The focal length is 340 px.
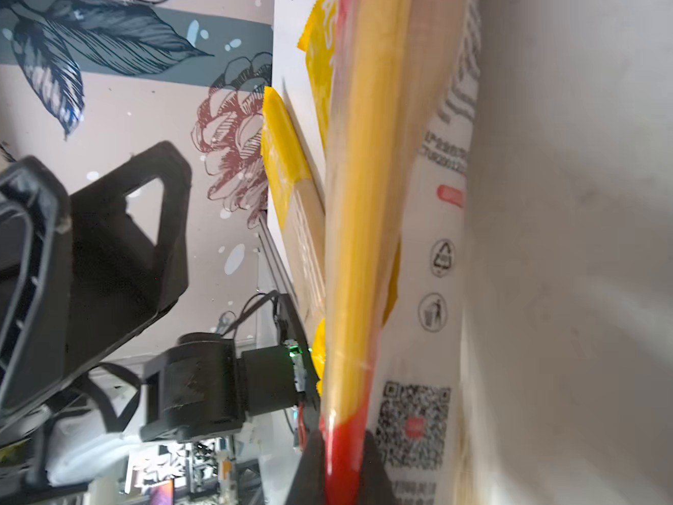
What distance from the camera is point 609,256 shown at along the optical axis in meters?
0.090

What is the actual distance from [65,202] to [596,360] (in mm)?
156

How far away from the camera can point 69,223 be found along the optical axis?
101 mm

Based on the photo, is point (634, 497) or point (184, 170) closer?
point (634, 497)

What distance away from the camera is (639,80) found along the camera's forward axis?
0.079 metres

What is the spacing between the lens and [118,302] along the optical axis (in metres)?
0.164

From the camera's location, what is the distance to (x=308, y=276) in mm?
278

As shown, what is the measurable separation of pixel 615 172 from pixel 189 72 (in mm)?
539

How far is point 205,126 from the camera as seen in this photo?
1.736 ft

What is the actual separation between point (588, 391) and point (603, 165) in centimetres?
6.0

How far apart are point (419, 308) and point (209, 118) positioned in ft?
1.712

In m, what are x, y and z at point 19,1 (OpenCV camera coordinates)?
(-0.370, -0.276, 0.404)

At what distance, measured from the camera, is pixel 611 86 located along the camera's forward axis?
8.5 centimetres

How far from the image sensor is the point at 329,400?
0.081m

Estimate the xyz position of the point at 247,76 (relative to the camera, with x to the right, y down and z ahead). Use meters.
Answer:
(-0.133, -0.248, 0.515)

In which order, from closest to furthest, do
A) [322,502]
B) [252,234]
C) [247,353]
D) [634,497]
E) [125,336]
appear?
1. [322,502]
2. [634,497]
3. [125,336]
4. [247,353]
5. [252,234]

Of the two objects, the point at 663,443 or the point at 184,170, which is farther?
the point at 184,170

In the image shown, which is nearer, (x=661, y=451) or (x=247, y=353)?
(x=661, y=451)

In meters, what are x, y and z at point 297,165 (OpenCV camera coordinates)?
(-0.036, -0.077, 0.324)

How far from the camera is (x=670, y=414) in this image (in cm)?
8.1

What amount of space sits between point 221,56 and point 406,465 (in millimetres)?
541

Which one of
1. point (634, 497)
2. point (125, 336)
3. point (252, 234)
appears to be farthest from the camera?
point (252, 234)

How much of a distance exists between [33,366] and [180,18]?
0.486 m
